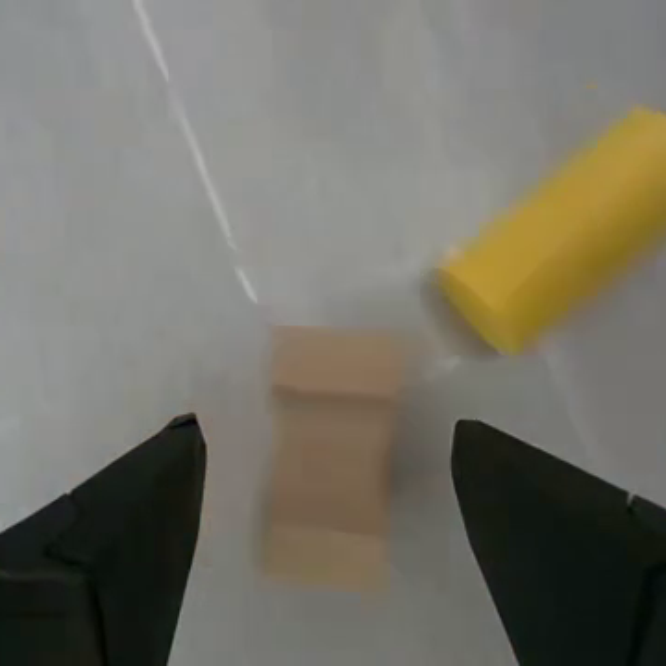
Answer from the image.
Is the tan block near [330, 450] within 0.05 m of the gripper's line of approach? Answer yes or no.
Yes

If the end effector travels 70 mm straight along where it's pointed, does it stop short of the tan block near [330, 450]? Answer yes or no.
No

